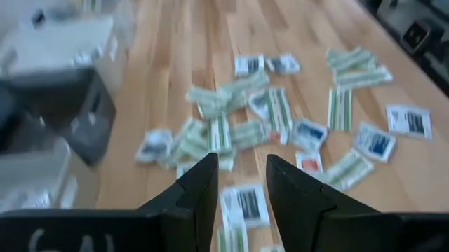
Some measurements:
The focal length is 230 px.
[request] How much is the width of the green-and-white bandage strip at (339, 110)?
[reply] 3.5 centimetres
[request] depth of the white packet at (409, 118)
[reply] 33.3 centimetres
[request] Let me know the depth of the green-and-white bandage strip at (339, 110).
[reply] 35.3 centimetres
